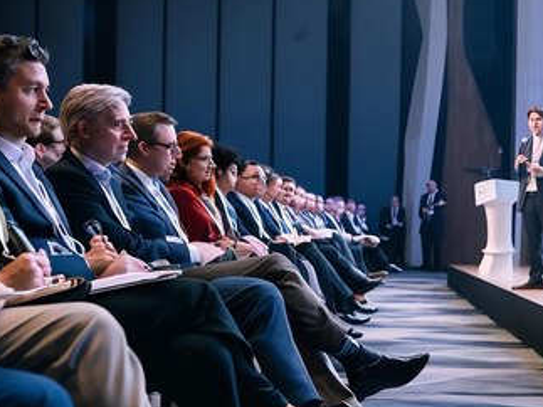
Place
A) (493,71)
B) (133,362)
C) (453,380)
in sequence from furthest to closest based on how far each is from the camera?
1. (493,71)
2. (453,380)
3. (133,362)

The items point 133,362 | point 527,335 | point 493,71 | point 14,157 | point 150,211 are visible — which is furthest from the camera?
point 493,71

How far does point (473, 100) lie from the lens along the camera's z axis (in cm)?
1354

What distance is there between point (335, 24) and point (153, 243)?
39.0ft

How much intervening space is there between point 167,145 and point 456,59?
36.0 ft

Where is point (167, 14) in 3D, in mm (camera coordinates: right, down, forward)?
(-1542, -2801, 14275)

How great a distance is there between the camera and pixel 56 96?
14.4 meters

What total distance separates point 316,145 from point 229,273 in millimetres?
11677

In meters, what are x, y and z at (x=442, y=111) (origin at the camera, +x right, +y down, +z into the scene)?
(2.47, -1.32, 13.74)

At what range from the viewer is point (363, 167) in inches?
561

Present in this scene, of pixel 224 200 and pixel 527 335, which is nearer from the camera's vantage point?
pixel 224 200

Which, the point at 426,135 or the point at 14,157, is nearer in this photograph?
the point at 14,157

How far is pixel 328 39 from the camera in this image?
46.8ft

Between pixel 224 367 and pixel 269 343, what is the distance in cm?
40

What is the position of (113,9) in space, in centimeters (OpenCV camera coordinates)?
(-234, -288, 1434)

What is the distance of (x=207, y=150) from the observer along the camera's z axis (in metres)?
3.82

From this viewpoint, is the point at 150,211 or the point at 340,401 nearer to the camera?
the point at 340,401

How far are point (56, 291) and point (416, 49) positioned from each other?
43.3ft

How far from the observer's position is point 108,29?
46.9 feet

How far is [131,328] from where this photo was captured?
5.66 feet

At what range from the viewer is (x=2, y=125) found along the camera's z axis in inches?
84.6

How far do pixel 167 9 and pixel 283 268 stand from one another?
40.0 feet

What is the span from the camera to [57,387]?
3.88 ft
